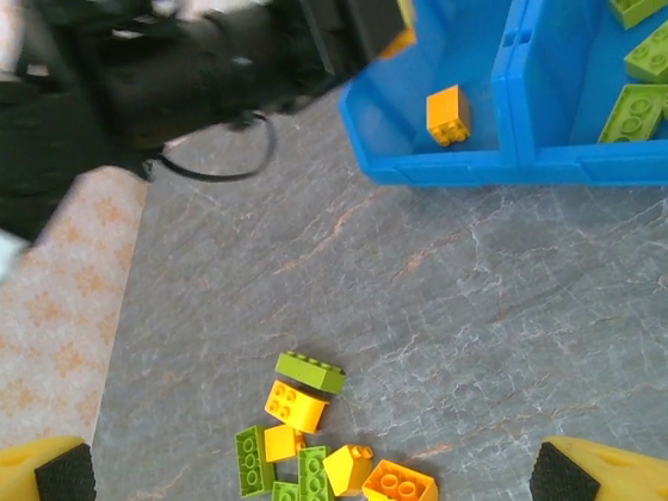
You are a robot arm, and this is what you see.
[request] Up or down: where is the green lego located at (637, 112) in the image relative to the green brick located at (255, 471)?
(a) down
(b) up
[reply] b
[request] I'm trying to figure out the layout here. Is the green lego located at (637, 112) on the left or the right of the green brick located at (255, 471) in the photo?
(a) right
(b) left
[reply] a
